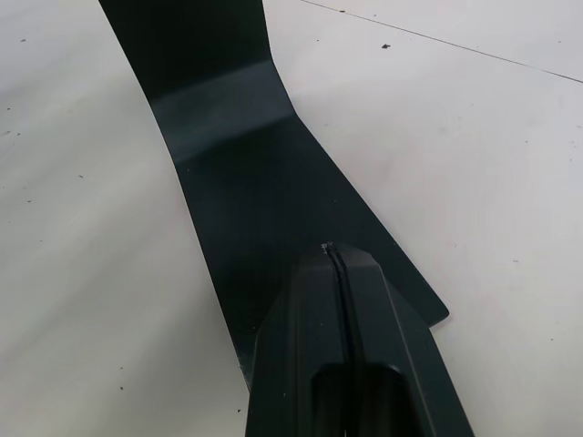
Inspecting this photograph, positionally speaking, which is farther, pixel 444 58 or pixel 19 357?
pixel 444 58

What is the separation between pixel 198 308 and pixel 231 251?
0.019 metres

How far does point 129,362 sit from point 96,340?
0.54 inches

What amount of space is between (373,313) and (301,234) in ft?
0.157

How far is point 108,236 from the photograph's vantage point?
4.83 inches

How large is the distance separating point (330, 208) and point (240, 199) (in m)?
0.030

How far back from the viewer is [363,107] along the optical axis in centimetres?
14.7

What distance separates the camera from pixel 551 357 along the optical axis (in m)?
0.090

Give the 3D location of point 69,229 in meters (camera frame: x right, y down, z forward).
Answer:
(-0.082, 0.004, 0.127)

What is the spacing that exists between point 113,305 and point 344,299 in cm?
7.8

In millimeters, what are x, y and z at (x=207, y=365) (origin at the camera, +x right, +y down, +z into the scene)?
(-24, 39, 95)

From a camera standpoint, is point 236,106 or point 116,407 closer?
point 116,407

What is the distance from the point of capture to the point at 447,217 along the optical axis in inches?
4.53

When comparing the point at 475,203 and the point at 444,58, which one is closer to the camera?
the point at 475,203

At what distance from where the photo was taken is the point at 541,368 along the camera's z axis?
8.9cm

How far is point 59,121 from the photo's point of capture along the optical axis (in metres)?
0.161

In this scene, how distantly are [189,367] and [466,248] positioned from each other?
8.8 centimetres

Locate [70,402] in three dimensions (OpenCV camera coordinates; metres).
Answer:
(-0.060, 0.049, 0.094)

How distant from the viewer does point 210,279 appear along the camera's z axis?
10.7cm

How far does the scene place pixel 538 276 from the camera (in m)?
0.102

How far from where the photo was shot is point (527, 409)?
0.084m
